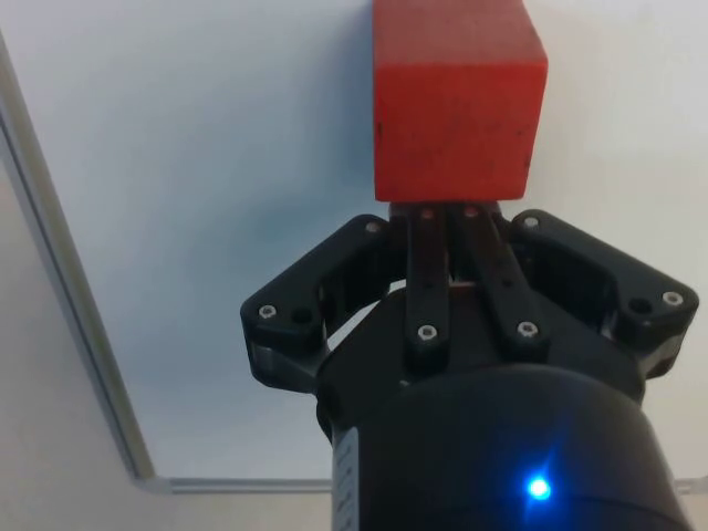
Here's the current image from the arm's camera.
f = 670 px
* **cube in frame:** yes
